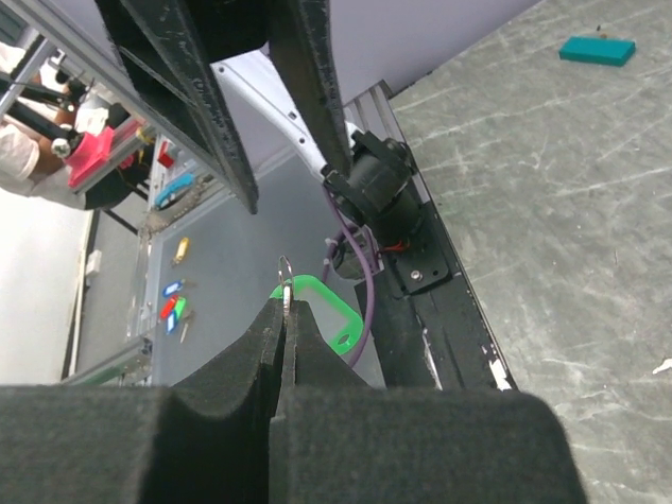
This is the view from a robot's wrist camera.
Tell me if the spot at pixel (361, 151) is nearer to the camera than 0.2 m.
No
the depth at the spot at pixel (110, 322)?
2.35 m
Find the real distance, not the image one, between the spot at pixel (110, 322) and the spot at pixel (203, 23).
2.49 m
